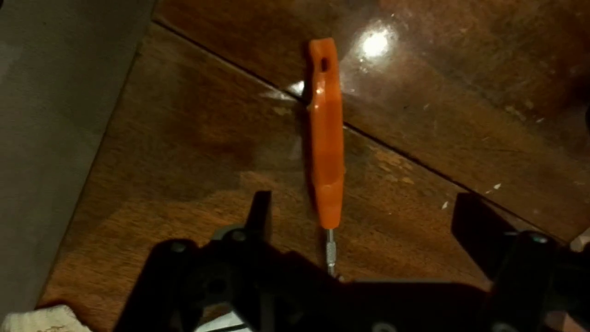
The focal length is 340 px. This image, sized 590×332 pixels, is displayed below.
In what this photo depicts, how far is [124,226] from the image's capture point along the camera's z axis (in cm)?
17.9

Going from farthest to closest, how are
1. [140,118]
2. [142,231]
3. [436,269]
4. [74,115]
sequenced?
[74,115], [436,269], [142,231], [140,118]

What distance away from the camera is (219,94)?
6.51 inches

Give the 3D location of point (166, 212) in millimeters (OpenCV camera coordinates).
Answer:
(-71, 24, 182)

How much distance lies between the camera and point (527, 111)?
21.4 cm

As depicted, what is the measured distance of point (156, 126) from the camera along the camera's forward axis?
0.537 ft

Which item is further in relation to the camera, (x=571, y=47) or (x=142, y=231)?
(x=571, y=47)

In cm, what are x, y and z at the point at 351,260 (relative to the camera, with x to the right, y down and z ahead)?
(3.6, 6.3, 22.7)

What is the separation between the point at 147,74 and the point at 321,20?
0.085m

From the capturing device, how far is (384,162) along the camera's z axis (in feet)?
0.669

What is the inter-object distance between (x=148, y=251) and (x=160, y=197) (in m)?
0.035

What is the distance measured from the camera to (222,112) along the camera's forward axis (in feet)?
0.554

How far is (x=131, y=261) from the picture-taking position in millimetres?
188

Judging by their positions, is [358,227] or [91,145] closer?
[358,227]

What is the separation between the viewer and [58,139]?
0.827 meters

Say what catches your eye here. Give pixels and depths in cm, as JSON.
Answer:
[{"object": "orange-handled spatula", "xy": [327, 147], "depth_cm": 17.4}]

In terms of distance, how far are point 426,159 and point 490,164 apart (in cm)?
4.9

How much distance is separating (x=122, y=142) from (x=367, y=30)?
0.133 metres
